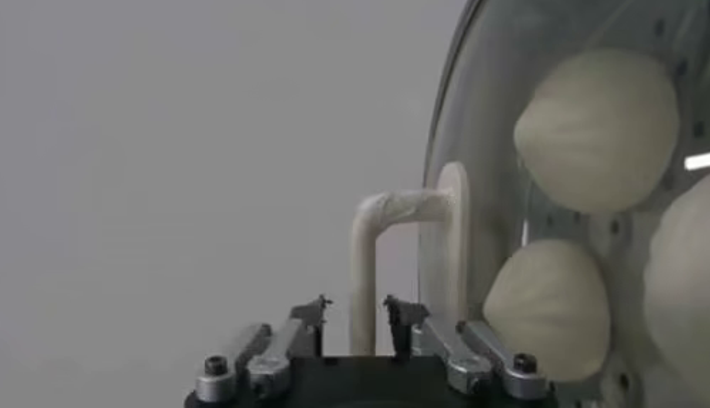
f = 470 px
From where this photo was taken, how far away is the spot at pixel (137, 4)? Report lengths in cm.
51.4

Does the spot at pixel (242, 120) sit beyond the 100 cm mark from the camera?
No.

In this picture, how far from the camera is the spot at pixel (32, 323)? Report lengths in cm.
42.5

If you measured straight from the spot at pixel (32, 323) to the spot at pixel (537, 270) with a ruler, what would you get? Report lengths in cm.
44.4

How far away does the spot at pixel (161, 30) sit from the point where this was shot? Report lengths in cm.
51.4

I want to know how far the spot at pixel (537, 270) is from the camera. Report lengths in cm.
26.1

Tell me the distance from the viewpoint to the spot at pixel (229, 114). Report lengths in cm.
50.7

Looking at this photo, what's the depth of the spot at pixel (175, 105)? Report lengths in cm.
49.8

